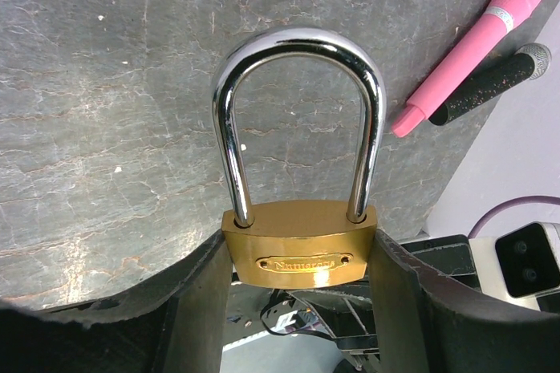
**Question:** Does the brass lock measure less than 8 cm from side to side?
**Answer:** Yes.

**Question:** how far away is the brass lock from the camera in this shot
In centimetres, please. Leave out the unit.
**Answer:** 12.7

**Question:** How far away from the viewer does the steel shackle sit (centimetres)? Leave out the unit.
**Answer:** 8.8

